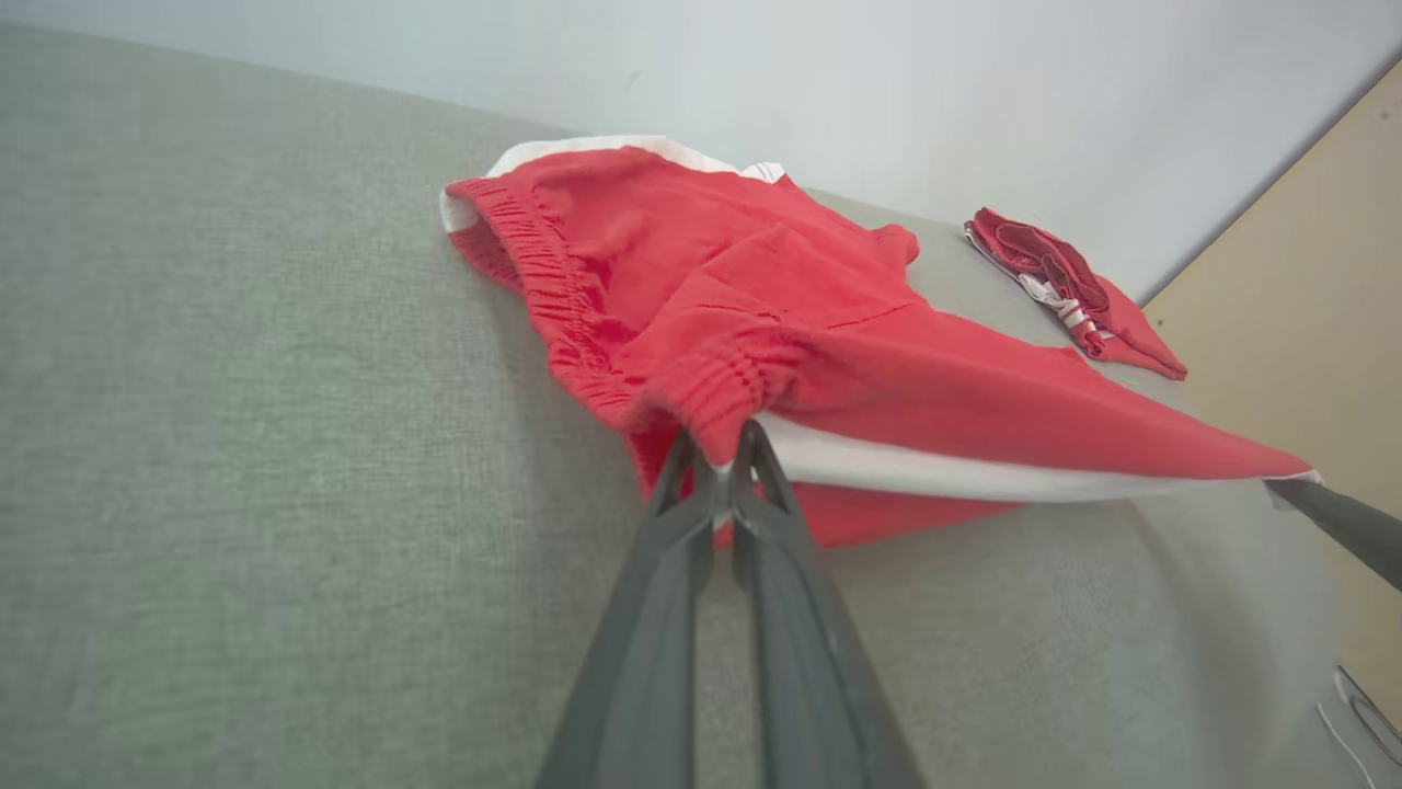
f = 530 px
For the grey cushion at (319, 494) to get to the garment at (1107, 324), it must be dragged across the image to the right.
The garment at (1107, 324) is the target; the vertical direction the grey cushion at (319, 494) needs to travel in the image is up.
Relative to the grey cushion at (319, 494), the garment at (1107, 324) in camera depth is farther.
